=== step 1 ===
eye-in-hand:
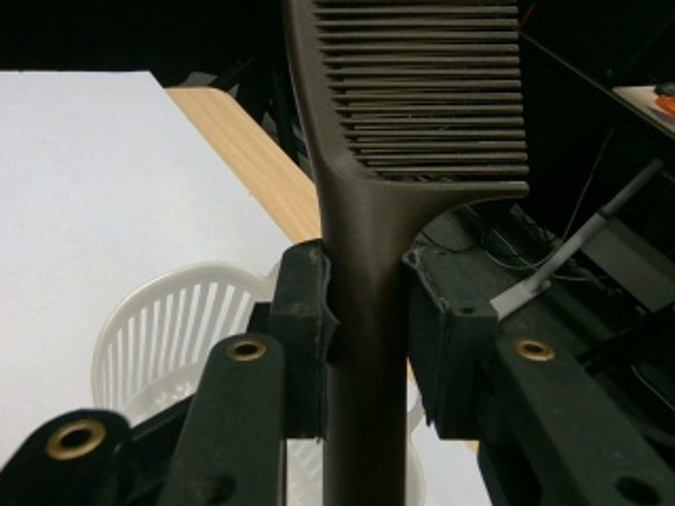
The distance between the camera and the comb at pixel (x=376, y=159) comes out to 8.2 cm.
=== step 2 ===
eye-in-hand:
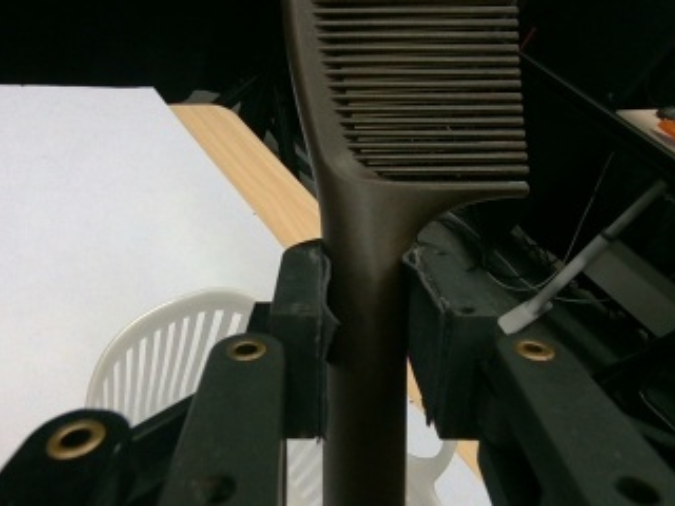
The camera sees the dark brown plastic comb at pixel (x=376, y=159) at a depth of 8.2 cm.
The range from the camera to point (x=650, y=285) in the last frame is 129.8 cm.
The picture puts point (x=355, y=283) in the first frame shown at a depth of 8.0 cm.
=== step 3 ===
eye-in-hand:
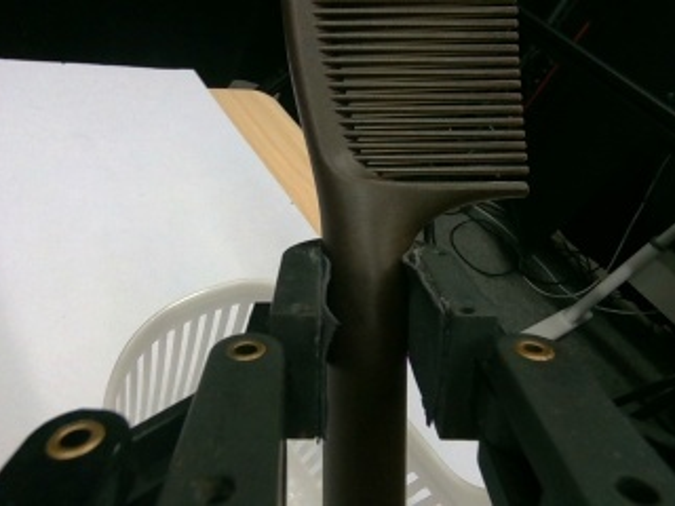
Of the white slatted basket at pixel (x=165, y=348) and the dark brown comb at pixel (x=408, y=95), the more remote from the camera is the white slatted basket.
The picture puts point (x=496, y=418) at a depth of 6.8 cm.
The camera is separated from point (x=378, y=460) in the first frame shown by 8.0 cm.
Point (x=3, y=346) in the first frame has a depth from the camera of 23.9 cm.
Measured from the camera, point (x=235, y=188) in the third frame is 35.8 cm away.
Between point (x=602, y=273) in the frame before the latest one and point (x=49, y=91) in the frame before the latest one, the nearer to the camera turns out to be point (x=49, y=91) in the frame before the latest one.
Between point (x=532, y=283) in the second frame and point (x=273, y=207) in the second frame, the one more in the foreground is point (x=273, y=207) in the second frame.
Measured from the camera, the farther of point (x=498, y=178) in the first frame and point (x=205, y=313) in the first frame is point (x=205, y=313) in the first frame.
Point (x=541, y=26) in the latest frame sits 86.8 cm from the camera.
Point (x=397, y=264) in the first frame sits 8.1 cm from the camera.
